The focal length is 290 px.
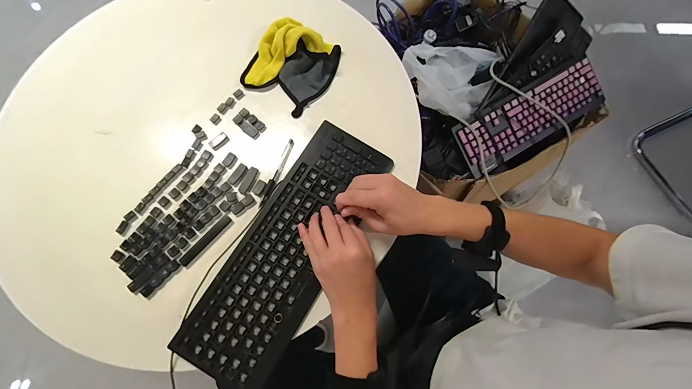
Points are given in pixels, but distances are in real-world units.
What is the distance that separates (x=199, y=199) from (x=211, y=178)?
40 mm

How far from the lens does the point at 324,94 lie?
0.562 m

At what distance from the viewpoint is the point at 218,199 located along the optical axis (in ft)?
1.628

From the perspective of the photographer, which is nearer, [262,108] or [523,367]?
[523,367]

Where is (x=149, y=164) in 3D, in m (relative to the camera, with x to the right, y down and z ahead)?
(-0.374, -0.058, 0.561)

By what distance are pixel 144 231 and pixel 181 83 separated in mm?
314

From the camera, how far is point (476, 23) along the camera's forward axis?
934 millimetres

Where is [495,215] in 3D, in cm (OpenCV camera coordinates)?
(22.0, 3.1, 43.5)

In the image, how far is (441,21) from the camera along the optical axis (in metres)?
0.962

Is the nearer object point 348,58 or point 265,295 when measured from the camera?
point 265,295

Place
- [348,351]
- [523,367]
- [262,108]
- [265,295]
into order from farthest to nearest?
1. [262,108]
2. [265,295]
3. [348,351]
4. [523,367]

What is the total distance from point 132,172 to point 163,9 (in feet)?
1.155

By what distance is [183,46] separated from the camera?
1.992ft

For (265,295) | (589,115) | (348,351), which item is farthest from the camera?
(589,115)

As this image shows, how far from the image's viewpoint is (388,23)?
0.869 m

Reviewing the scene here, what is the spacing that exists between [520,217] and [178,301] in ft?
1.749

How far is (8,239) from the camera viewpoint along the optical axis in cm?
46.3

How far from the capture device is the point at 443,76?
2.519 feet

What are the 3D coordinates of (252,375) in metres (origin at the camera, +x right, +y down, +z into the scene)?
(-0.133, 0.258, 0.420)

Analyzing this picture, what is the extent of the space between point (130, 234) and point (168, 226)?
2.40 inches

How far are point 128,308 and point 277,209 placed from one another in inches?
10.80

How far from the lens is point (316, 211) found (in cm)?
48.2

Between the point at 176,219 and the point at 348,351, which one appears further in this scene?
the point at 176,219
